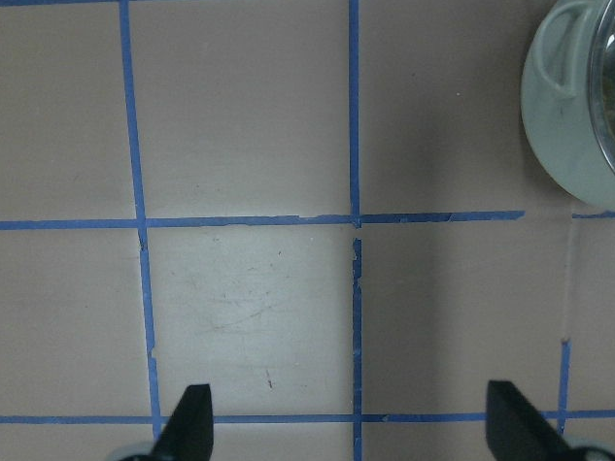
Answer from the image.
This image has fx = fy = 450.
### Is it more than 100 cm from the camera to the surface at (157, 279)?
no

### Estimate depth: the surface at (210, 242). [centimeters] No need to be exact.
approx. 50 cm

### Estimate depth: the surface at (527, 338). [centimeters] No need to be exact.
approx. 51 cm

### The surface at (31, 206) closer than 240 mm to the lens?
no

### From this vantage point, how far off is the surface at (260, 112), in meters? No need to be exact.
approx. 0.48 m

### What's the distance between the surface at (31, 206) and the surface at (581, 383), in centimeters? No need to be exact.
approx. 66 cm

